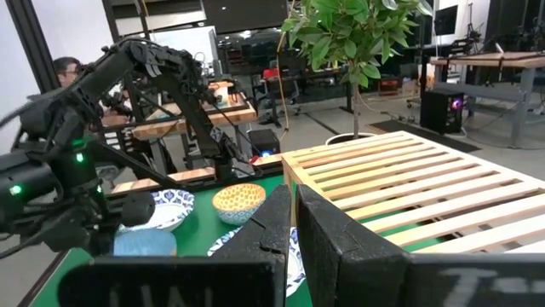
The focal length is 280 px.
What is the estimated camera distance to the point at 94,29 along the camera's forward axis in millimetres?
3275

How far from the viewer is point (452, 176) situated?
0.348 m

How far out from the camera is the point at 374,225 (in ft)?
0.921

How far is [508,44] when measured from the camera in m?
3.427

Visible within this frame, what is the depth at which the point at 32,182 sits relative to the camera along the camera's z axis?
34.8 centimetres

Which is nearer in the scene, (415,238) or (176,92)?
(415,238)

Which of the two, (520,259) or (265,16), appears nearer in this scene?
(520,259)

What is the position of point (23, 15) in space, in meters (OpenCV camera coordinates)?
(-0.536, -0.299, 0.595)

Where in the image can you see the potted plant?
(358, 38)

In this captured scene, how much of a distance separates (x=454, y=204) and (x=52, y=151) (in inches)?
19.34

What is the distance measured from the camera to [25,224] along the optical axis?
0.354 metres

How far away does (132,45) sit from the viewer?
48.8cm

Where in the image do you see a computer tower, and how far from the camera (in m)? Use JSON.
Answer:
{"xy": [447, 111], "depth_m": 3.192}

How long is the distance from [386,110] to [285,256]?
465.0cm

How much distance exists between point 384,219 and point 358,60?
32.3 centimetres

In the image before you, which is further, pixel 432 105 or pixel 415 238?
pixel 432 105

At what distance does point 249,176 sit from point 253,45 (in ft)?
12.601

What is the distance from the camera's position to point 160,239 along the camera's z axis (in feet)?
1.658

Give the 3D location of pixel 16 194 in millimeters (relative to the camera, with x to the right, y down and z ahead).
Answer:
(-309, 47, 332)

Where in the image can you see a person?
[63,69]
